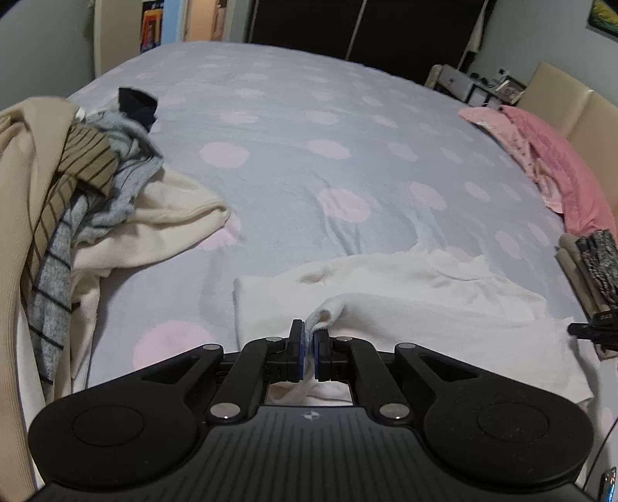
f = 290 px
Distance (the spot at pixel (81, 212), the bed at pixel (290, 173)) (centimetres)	27
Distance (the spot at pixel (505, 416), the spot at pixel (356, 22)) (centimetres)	208
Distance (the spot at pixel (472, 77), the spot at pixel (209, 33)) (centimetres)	236
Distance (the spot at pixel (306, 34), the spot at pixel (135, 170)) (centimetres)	184
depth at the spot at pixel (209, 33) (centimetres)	203
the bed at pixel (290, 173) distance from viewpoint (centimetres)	37
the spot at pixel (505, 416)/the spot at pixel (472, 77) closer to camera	spot at pixel (505, 416)
